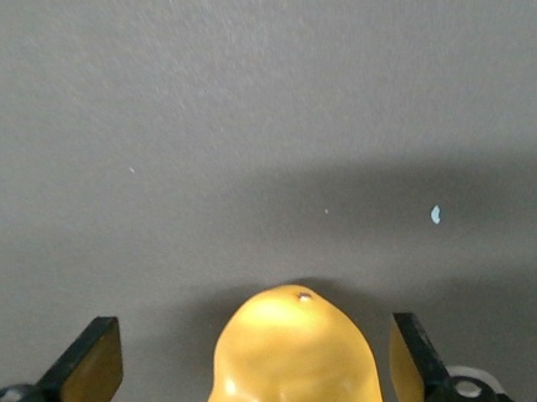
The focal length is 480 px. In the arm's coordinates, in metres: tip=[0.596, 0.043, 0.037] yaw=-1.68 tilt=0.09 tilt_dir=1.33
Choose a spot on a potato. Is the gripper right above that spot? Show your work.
Potato: pixel (290, 378)
Where the gripper would land: (258, 344)
Error right in the image ≈ 0.012 m
Error up in the image ≈ -0.009 m
Image right, in the arm's axes = (cos(yaw), sin(yaw)) = (cos(-1.68), sin(-1.68)) = (-0.109, -0.994)
Image up, in the arm's axes = (-sin(yaw), cos(yaw)) = (0.994, -0.109)
Move = error right × image right + error up × image up = 0.012 × (-0.109, -0.994) + (-0.009) × (0.994, -0.109) = (-0.010, -0.011) m
Goal = tip + move = (0.596, 0.043) + (-0.010, -0.011) = (0.586, 0.032) m
Distance to move = √((-0.010)² + (-0.011)²) = 0.015 m
Lined up (within 0.02 m)? 0.015 < 0.02, so yes
